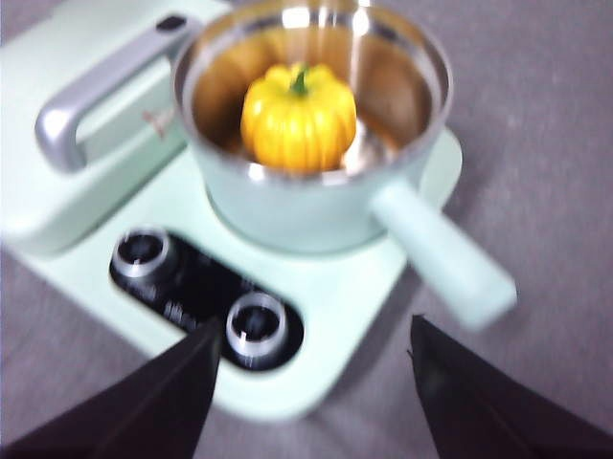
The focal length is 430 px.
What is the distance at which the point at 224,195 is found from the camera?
247mm

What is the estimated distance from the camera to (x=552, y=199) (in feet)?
1.22

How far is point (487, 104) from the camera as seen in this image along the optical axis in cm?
43.1

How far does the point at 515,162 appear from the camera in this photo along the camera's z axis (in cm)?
39.3

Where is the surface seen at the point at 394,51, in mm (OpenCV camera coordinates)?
(50, -112, 273)

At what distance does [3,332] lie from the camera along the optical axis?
308 millimetres

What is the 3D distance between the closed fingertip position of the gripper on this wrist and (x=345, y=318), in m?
0.14

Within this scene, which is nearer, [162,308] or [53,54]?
[162,308]

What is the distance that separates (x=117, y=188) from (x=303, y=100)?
0.14 m

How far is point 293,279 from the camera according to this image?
0.887 ft

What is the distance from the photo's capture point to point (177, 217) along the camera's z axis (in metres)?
0.29

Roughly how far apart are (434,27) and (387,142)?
262 millimetres

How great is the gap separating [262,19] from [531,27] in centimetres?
36.6

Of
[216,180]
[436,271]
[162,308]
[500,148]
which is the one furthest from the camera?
[500,148]

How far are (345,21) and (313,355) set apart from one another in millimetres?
214

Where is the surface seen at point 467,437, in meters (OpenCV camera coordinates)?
(0.030, 0.041, 0.086)

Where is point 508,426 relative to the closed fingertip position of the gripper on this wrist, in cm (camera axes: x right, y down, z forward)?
(3.1, 0.3, -5.2)

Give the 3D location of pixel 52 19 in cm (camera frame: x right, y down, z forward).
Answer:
(-21.8, -17.4, 35.9)

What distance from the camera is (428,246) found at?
21.2cm

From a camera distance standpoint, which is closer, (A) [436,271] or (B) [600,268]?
(A) [436,271]

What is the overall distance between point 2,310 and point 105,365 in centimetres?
9.4

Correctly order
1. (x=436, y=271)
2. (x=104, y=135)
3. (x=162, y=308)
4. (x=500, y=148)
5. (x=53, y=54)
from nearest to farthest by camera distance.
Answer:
1. (x=436, y=271)
2. (x=162, y=308)
3. (x=104, y=135)
4. (x=53, y=54)
5. (x=500, y=148)

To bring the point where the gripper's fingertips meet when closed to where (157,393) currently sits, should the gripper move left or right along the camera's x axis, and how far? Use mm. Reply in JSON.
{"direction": "left", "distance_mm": 31}

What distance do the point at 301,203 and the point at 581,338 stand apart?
0.769 ft

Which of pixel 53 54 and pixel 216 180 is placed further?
pixel 53 54

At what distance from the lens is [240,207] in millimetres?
246

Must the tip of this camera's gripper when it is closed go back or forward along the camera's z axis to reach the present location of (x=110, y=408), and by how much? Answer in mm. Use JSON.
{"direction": "back", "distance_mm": 46}
